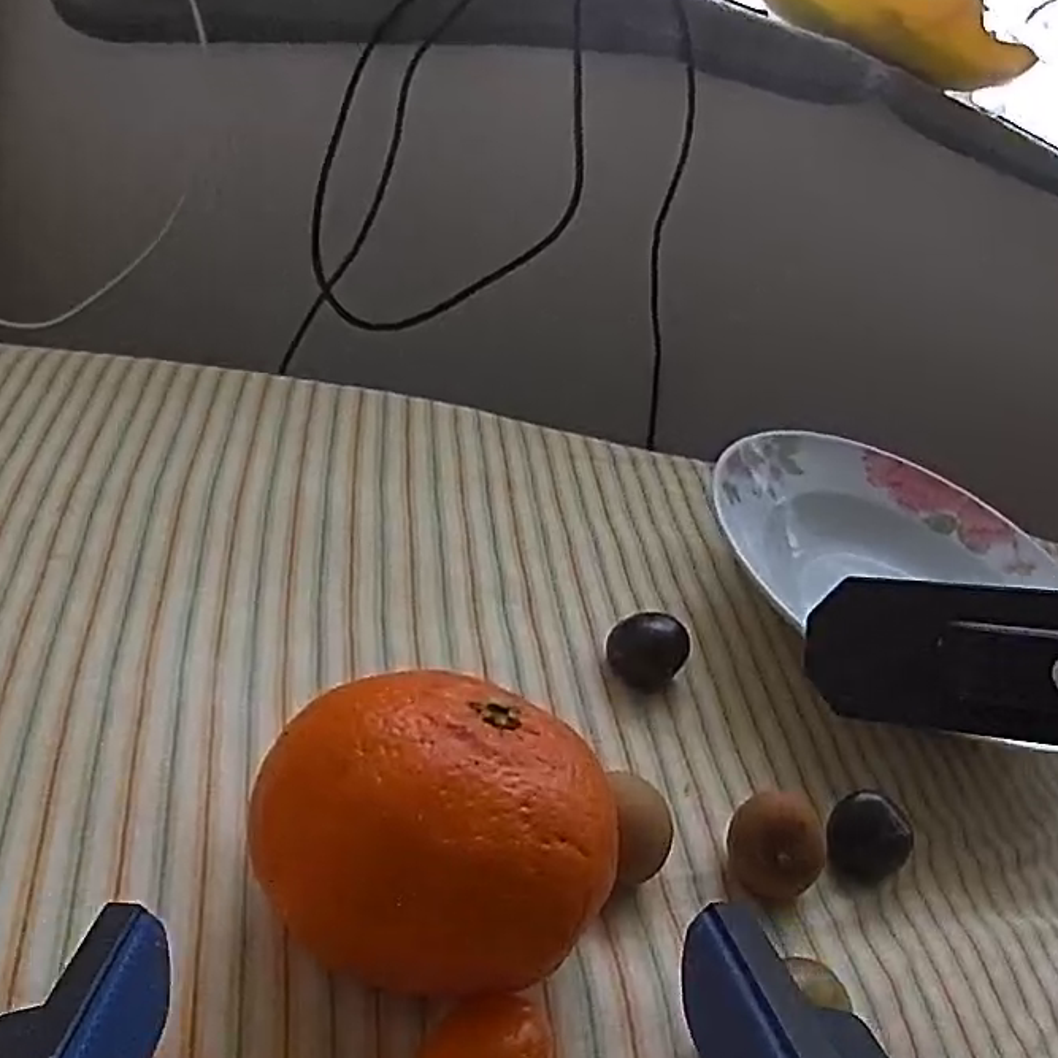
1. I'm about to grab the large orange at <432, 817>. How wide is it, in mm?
70 mm
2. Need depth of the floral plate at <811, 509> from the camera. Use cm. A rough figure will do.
36 cm
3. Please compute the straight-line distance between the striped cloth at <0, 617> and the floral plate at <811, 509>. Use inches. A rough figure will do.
12 in
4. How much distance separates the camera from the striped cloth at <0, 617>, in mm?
251 mm
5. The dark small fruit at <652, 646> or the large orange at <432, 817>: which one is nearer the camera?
the large orange
